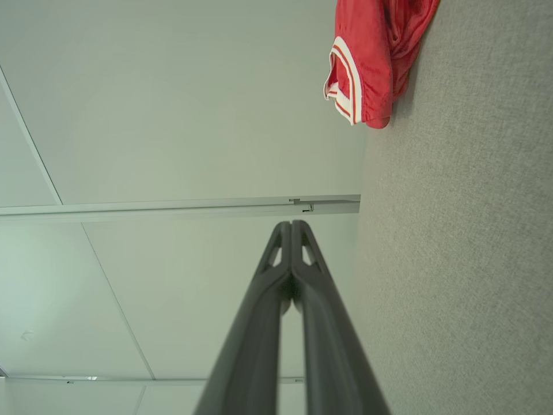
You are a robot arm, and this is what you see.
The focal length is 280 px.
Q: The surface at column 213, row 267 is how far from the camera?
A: approx. 98.7 centimeters
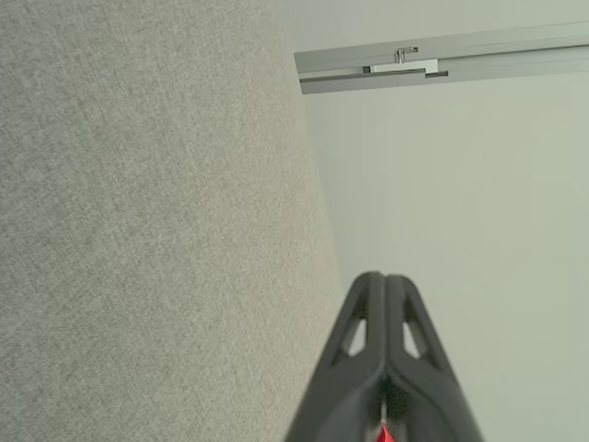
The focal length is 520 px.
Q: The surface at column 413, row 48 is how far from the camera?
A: approx. 72.8 centimeters
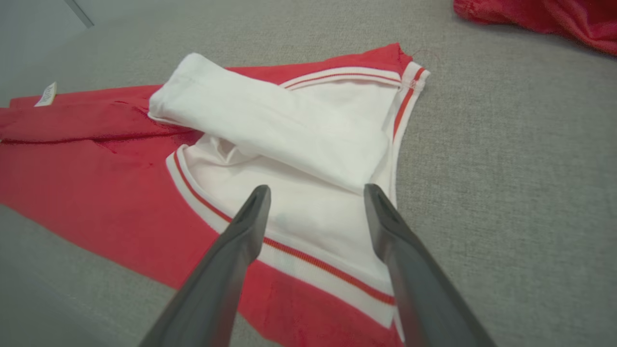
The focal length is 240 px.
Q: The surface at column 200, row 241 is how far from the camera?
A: approx. 13.2 centimeters
